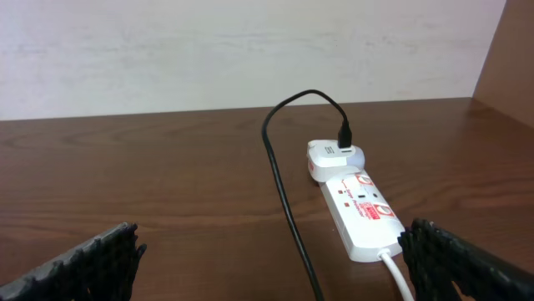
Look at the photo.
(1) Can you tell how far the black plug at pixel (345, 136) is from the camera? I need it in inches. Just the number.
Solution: 13.7
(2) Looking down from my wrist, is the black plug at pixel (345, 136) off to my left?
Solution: no
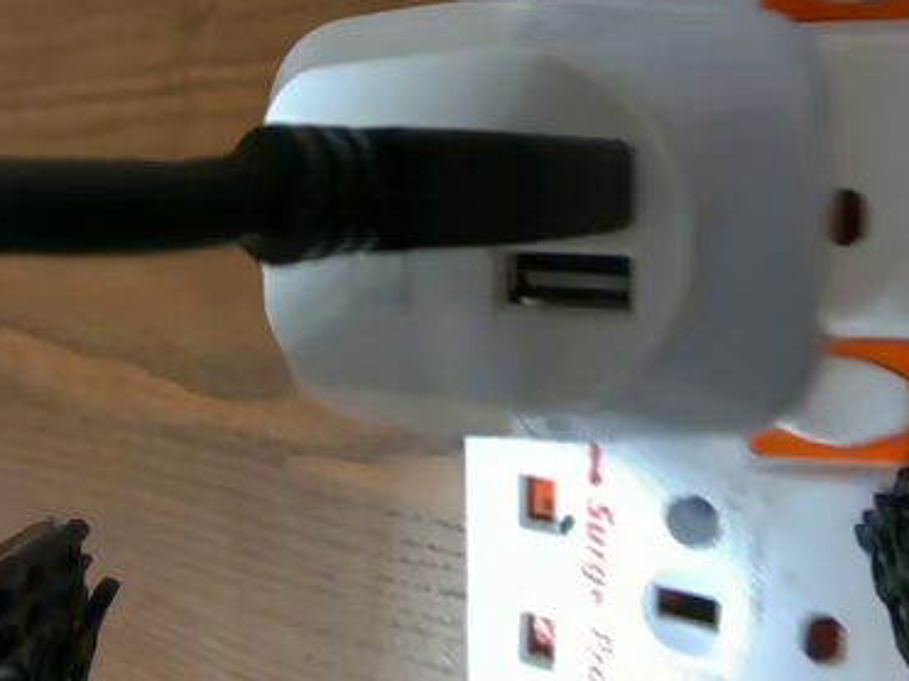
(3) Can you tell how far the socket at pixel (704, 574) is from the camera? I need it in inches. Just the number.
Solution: 4.2
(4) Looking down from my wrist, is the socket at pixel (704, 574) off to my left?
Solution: no
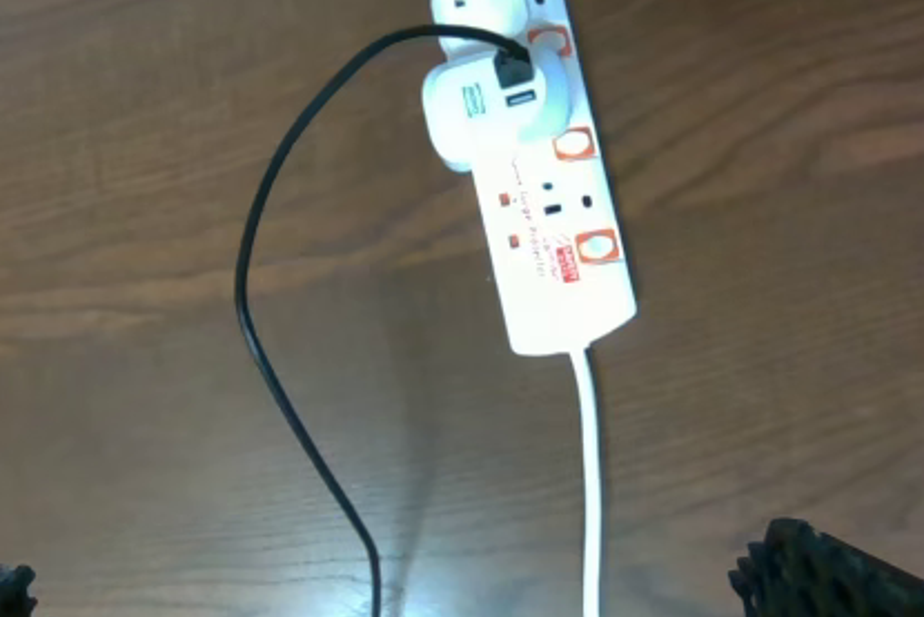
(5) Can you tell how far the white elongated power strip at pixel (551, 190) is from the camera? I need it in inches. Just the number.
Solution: 14.5
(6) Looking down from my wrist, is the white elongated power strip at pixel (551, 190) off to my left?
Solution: no
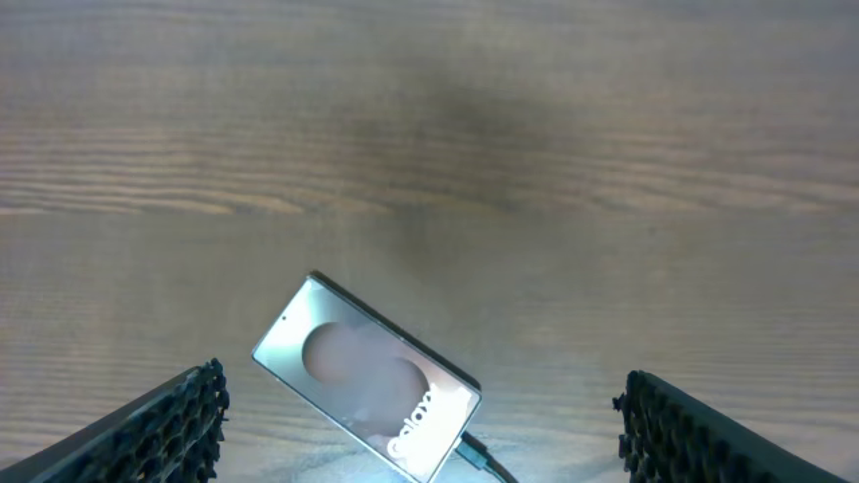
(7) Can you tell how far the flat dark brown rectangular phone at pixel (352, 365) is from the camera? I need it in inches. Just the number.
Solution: 12.8
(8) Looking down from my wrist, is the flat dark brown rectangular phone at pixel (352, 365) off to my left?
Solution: yes
